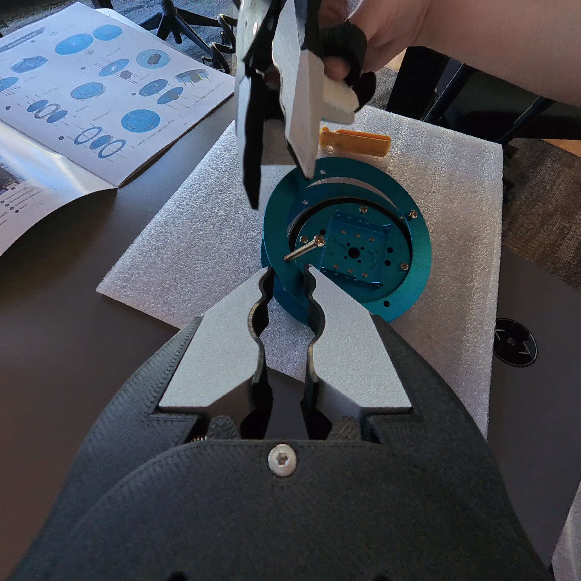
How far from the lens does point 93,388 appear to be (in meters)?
0.159

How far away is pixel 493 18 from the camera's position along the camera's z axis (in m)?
0.184

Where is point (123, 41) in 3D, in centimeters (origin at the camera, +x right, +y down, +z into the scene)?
(-22.0, -32.7, 32.0)

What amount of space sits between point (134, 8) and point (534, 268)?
2.984 meters

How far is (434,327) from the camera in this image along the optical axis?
0.176 m

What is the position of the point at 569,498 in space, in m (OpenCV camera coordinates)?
(0.158, 0.118, 0.138)

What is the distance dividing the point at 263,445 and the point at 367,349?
0.044 metres

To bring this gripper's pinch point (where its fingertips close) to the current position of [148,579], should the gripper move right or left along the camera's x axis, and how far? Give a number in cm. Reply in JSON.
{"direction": "left", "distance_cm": 2.1}

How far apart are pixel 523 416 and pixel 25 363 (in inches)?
12.95

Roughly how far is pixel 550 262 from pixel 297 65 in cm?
140.6

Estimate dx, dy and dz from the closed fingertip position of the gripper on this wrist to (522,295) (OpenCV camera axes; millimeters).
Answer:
(181, 18, 37)

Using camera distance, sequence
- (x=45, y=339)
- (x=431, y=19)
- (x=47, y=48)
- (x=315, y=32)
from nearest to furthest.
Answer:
(x=315, y=32)
(x=45, y=339)
(x=431, y=19)
(x=47, y=48)

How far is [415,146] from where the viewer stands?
25.4 cm

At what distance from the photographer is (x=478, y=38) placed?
0.196 m

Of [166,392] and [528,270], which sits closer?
[166,392]

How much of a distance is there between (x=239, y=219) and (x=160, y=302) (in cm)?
9.3

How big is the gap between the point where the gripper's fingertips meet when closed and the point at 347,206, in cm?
6.7

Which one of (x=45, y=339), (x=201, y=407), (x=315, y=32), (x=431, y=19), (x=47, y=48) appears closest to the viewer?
(x=201, y=407)

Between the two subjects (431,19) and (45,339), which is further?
(431,19)

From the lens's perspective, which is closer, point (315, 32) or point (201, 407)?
point (201, 407)

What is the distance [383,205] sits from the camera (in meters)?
0.179

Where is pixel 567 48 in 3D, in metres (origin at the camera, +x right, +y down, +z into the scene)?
(0.208, -0.181, 0.183)

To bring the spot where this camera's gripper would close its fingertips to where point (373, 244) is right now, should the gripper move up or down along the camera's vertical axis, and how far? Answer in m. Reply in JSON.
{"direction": "up", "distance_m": 0.019}

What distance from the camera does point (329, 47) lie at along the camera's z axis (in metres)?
0.151

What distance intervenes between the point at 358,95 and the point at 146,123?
223mm

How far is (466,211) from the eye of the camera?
0.718 ft

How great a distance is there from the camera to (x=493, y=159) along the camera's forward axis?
0.250m
